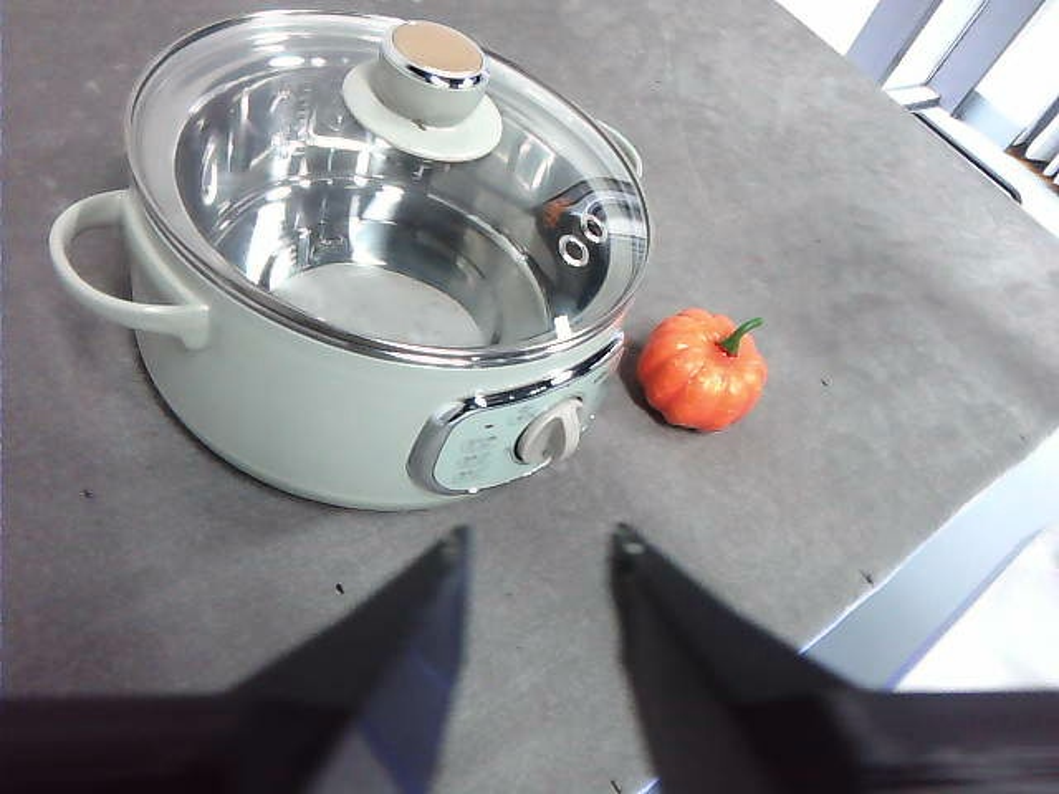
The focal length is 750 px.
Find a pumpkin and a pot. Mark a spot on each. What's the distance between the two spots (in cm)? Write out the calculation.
Pumpkin: at (700, 368), depth: about 47.3 cm
Pot: at (388, 239), depth: about 48.0 cm
Gap across the image: about 21.5 cm
Depth gap = 48.0 - 47.3 = 0.7 cm
Total distance = sqrt(gap across the image^2 + depth gap^2) = sqrt(21.5^2 + 0.7^2) = 21.5 cm
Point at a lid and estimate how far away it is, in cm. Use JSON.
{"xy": [300, 186], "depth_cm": 42.7}
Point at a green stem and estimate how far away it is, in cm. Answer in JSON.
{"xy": [730, 346], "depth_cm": 48.0}
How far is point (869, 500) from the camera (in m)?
0.513
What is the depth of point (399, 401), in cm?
30.3
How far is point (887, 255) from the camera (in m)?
0.720
